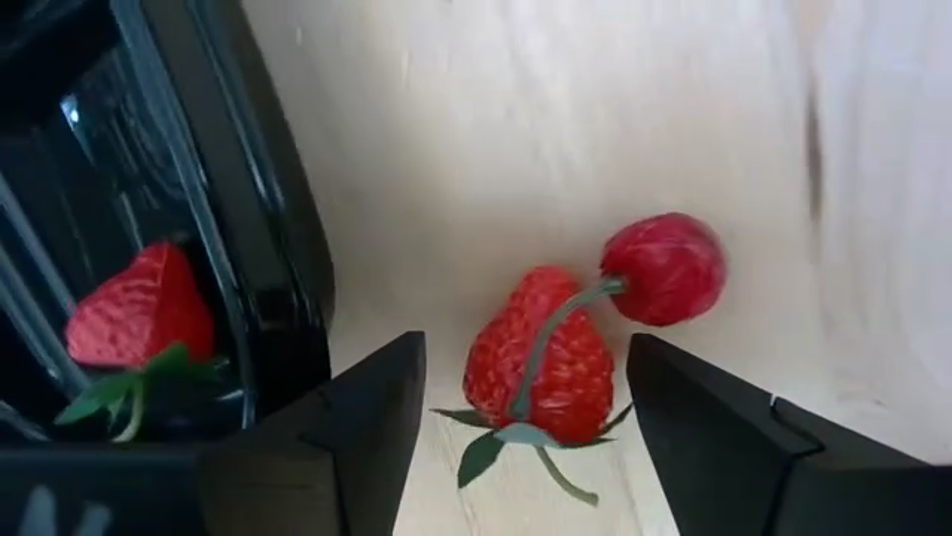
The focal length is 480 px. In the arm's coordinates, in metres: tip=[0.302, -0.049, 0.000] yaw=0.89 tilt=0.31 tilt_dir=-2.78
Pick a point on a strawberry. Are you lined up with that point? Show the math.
Strawberry: pixel (540, 358)
Spot straight below the gripper: (524, 357)
Gap right in the picture ≈ 0.006 m
Gap up in the picture ≈ 0.006 m
Picture right, in the arm's axes = (cos(yaw), sin(yaw)) = (cos(0.89), sin(0.89)) = (0.629, 0.777)
Picture up, in the arm's axes = (-sin(yaw), cos(yaw)) = (-0.777, 0.629)
Move = gap right × picture right + gap up × picture up = 0.006 × (0.629, 0.777) + 0.006 × (-0.777, 0.629) = (-0.001, 0.008) m
Target = tip + move = (0.302, -0.049) + (-0.001, 0.008) = (0.301, -0.041) m
Length of the move = √((-0.001)² + 0.008²) = 0.008 m
Lined up (within 0.02 m)? 0.008 < 0.02, so yes
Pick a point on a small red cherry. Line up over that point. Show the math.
Small red cherry: pixel (665, 268)
Spot straight below the gripper: (524, 357)
Gap right in the picture ≈ 0.028 m
Gap up in the picture ≈ 0.023 m
Picture right, in the arm's axes = (cos(yaw), sin(yaw)) = (cos(0.89), sin(0.89)) = (0.629, 0.777)
Picture up, in the arm's axes = (-sin(yaw), cos(yaw)) = (-0.777, 0.629)
Move = gap right × picture right + gap up × picture up = 0.028 × (0.629, 0.777) + 0.023 × (-0.777, 0.629) = (0.000, 0.036) m
Target = tip + move = (0.302, -0.049) + (0.000, 0.036) = (0.302, -0.013) m
Length of the move = √(0.000² + 0.036²) = 0.036 m
Lined up already (within 0.02 m)? 0.036 ≥ 0.02, so no
